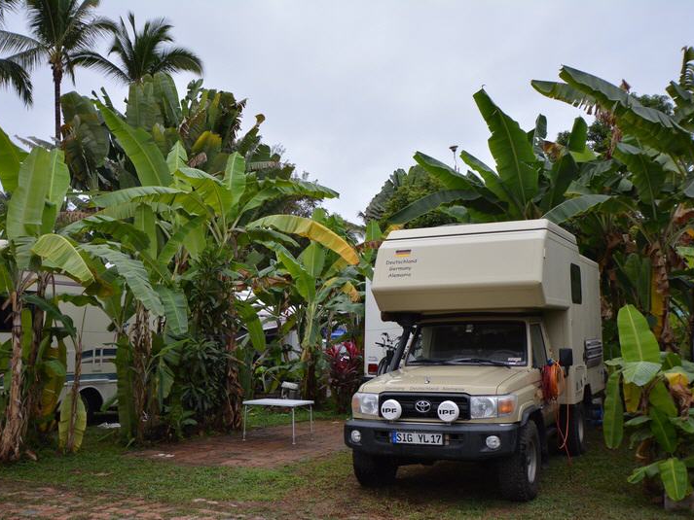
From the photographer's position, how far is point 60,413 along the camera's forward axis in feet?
31.7

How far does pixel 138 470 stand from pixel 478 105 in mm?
7167

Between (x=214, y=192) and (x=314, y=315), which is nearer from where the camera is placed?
(x=214, y=192)

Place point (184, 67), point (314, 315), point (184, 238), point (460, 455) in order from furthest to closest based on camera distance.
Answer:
point (184, 67) → point (314, 315) → point (184, 238) → point (460, 455)

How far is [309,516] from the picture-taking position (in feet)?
21.6

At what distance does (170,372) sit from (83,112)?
13318 millimetres

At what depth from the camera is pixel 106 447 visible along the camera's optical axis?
10.3m

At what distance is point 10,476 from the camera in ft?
27.3

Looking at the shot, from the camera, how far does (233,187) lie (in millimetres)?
10850

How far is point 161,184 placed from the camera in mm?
10600

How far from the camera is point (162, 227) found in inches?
442

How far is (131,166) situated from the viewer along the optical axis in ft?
72.2

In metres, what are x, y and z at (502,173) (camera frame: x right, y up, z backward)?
(2.51, 1.40, -11.22)

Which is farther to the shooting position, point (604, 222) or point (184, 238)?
point (604, 222)

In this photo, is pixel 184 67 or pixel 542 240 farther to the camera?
pixel 184 67

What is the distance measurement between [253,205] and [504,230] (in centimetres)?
486

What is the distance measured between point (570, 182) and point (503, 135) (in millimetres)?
1699

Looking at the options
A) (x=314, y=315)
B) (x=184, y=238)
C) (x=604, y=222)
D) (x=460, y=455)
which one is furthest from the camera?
(x=314, y=315)

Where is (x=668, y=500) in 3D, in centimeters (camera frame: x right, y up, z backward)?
(300, -225, -651)

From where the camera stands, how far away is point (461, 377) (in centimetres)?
710

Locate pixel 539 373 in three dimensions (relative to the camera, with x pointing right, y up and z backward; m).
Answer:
(2.15, -1.27, -7.77)

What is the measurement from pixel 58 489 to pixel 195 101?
1789 centimetres

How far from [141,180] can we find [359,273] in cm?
546
